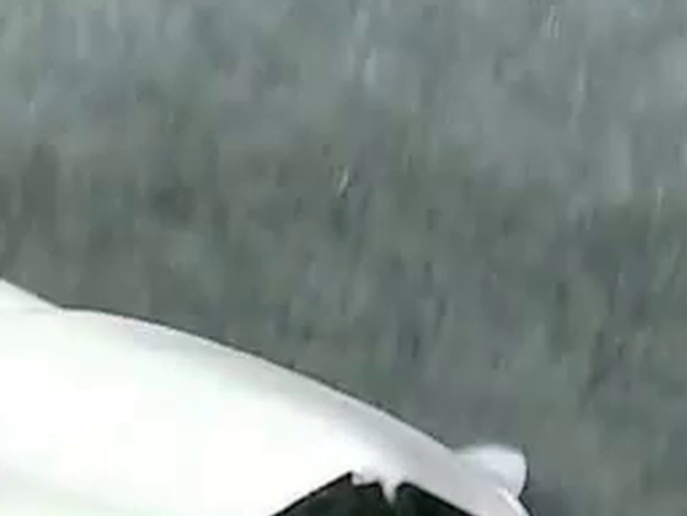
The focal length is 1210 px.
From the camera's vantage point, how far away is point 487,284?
0.757ft

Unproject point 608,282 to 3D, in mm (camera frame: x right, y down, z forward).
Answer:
(50, 4, 228)

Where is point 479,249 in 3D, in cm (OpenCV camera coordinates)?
(2.6, -0.2, 23.0)

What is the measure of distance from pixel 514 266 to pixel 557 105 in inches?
1.22

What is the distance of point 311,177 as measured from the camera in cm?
23.3

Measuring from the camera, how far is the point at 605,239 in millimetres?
227

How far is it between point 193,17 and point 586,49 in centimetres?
7.3

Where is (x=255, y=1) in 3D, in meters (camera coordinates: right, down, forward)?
(-0.016, -0.047, 0.230)

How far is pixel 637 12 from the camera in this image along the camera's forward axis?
22.2 centimetres

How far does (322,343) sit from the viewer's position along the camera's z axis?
9.28 inches

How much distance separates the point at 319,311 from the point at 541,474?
2.12 inches

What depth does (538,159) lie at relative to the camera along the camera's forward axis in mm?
227

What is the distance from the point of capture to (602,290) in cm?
22.8

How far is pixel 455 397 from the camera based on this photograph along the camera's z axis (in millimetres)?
234

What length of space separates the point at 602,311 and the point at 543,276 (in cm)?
1.3

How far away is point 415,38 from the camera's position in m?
0.228
